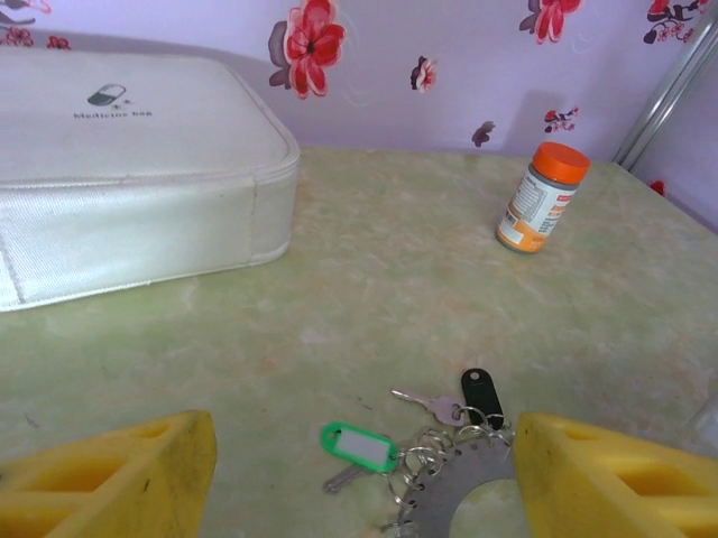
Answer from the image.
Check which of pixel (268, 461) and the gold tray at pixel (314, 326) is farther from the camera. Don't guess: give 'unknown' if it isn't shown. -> unknown
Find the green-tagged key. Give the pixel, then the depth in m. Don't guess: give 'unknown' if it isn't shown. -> (359, 446), 0.269 m
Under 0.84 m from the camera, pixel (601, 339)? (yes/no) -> yes
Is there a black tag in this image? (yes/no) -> yes
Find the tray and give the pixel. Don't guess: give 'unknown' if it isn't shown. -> unknown
